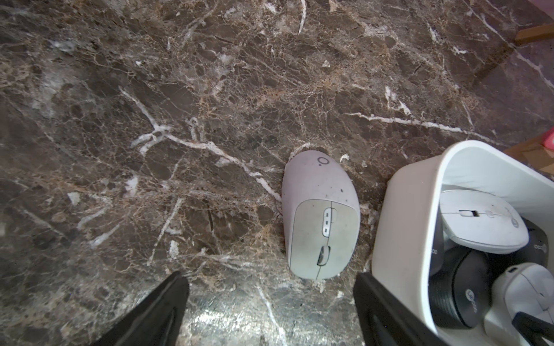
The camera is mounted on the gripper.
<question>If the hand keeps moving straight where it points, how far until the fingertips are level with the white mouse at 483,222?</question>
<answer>approximately 90 mm</answer>
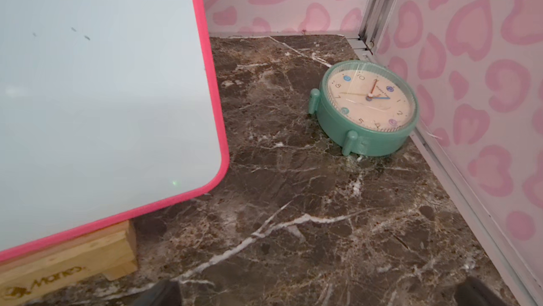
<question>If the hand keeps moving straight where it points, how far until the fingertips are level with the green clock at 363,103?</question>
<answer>approximately 259 mm</answer>
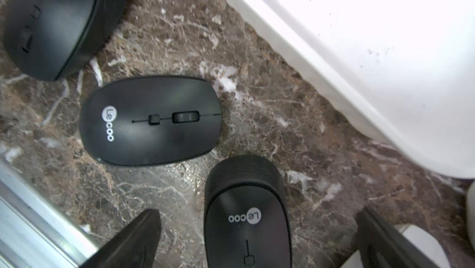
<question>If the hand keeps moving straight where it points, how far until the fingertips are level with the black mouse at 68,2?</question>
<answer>approximately 86 mm</answer>
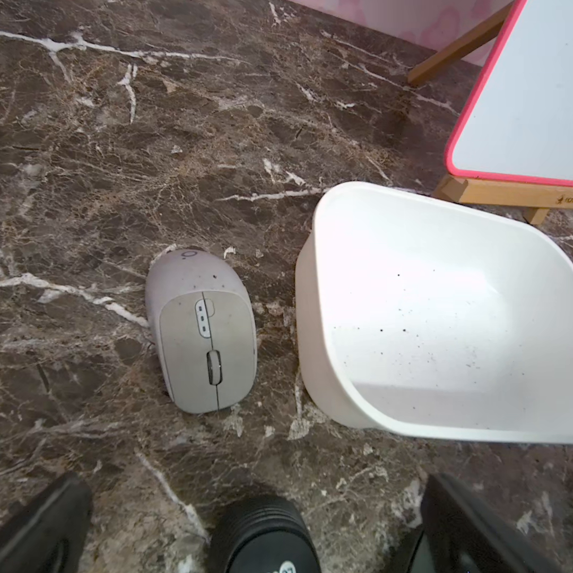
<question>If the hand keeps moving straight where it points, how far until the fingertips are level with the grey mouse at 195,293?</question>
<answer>approximately 129 mm</answer>
